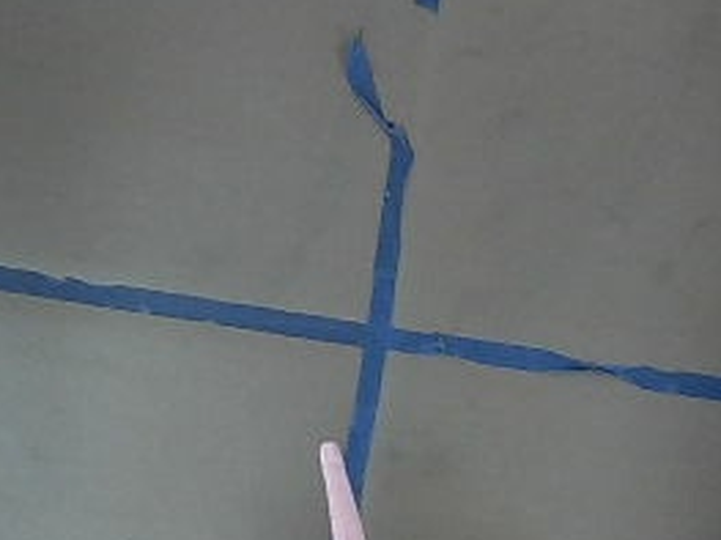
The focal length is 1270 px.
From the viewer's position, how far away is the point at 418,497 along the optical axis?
1.737 feet

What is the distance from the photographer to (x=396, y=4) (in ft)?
1.694

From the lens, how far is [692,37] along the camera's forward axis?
1.704 ft

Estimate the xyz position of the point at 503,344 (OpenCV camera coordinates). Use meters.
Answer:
(0.059, 0.031, 0.526)

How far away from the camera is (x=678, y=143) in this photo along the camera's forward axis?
1.714 feet

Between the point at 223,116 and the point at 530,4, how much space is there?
0.132 meters

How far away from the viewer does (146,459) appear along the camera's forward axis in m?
0.527

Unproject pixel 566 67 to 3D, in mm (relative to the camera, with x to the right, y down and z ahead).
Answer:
(83, -82, 519)

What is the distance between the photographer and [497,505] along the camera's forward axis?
20.87 inches

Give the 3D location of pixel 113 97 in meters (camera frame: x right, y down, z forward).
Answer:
(-0.101, -0.071, 0.517)

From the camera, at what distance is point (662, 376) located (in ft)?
1.733

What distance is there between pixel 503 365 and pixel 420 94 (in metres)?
0.117

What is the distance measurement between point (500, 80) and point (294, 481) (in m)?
0.186

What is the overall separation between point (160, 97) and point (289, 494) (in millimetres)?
173

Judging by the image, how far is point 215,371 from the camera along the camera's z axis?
1.722ft

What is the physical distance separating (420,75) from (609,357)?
0.140 metres

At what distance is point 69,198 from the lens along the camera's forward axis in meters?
0.519
